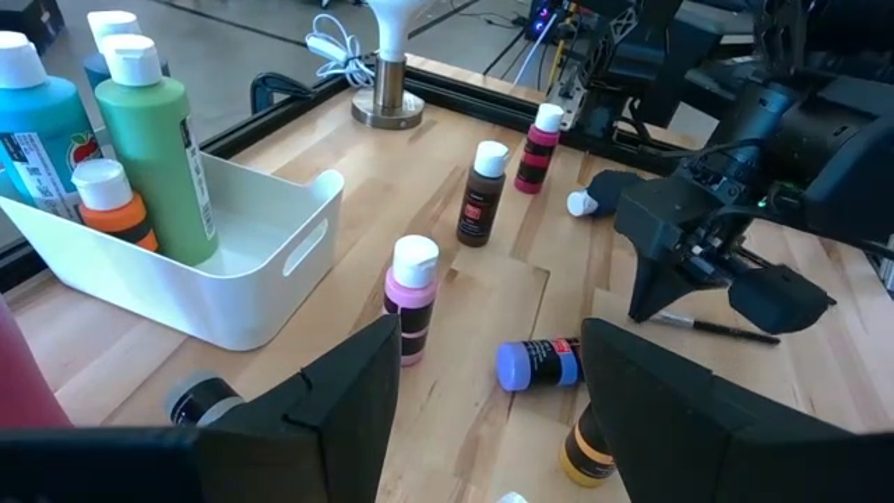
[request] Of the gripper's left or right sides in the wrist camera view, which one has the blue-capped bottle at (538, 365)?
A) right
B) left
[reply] A
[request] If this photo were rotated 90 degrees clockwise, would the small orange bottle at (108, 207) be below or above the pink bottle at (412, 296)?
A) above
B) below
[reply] A
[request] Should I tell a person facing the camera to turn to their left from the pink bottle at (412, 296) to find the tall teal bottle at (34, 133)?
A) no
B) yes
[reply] A
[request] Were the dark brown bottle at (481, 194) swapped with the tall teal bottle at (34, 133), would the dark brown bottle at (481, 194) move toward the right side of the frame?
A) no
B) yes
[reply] A
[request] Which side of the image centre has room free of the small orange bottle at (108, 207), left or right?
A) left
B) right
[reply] B
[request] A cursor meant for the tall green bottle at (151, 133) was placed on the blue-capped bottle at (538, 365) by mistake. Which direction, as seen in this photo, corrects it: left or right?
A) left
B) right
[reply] A
